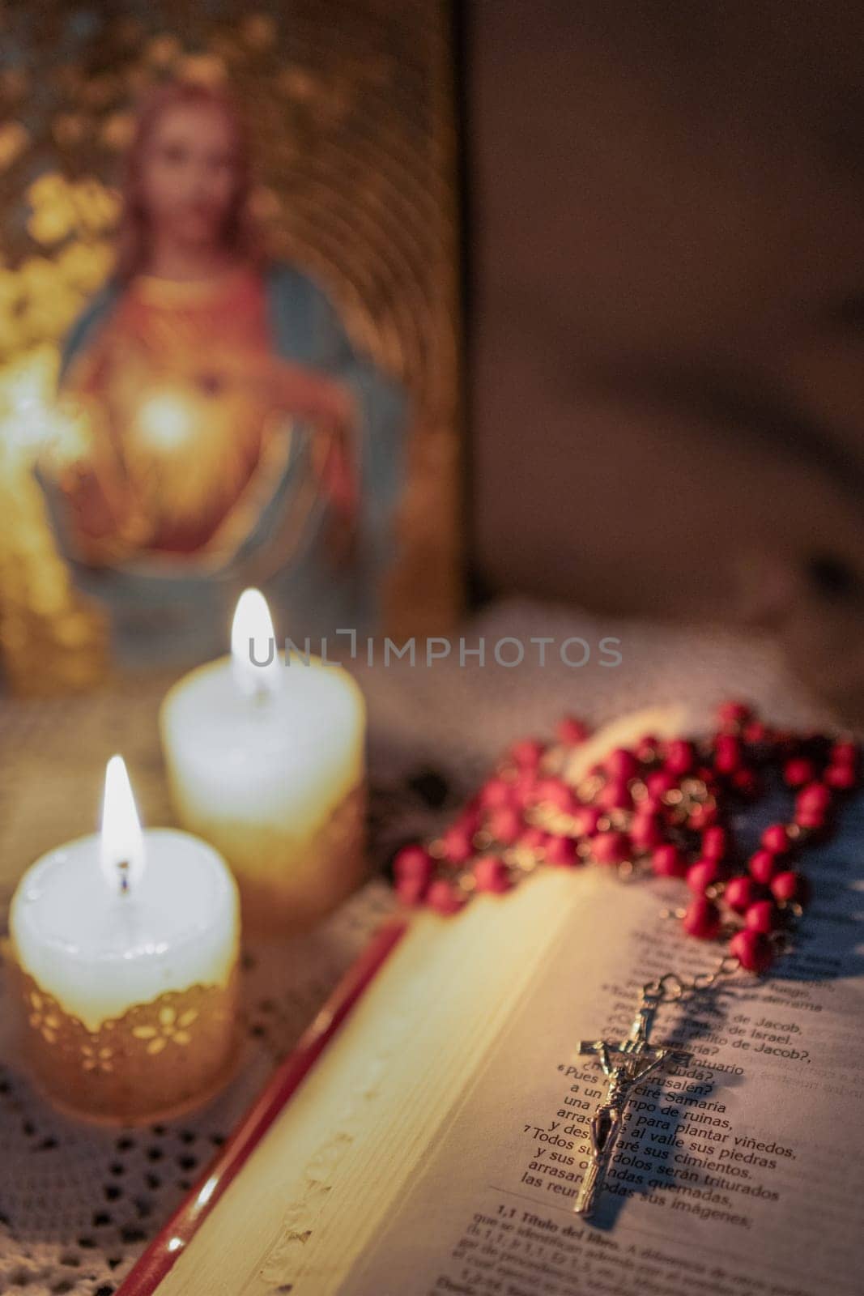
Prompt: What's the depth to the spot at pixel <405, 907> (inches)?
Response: 15.3 inches

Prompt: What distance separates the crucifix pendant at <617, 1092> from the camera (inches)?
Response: 12.5 inches

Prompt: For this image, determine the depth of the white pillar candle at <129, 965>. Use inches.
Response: 12.9 inches

